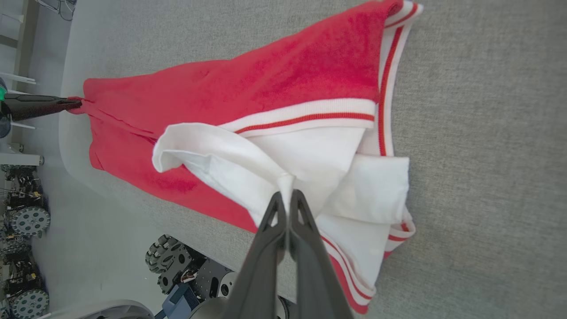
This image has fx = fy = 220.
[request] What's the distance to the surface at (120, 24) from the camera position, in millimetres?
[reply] 312 mm
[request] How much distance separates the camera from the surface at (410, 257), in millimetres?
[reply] 124 mm
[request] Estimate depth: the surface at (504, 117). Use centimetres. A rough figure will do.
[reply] 11 cm
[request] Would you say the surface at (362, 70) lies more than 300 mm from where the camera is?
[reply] no
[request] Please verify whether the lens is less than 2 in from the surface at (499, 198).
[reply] no
